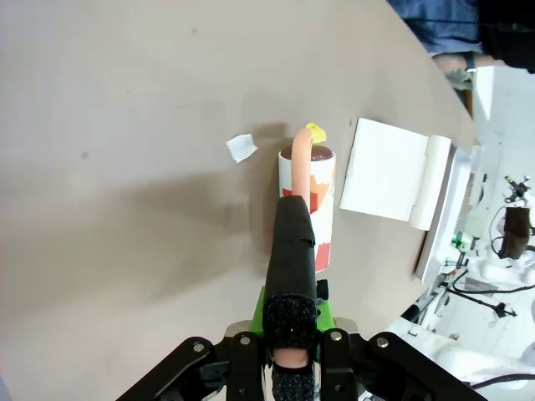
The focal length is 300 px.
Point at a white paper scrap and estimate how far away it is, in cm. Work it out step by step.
Pixel: (242, 146)
Endpoints: (236, 136), (247, 157)
Size in pixels = sqrt((247 - 236)^2 + (157 - 136)^2) = 24 px
Physical size: about 1.8 cm
Distance from the camera = focal length * physical size / size in pixels = 300 * 1.8 / 24 = 22.5 cm
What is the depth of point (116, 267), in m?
0.172
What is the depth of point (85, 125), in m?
0.137
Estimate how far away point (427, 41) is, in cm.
50.8
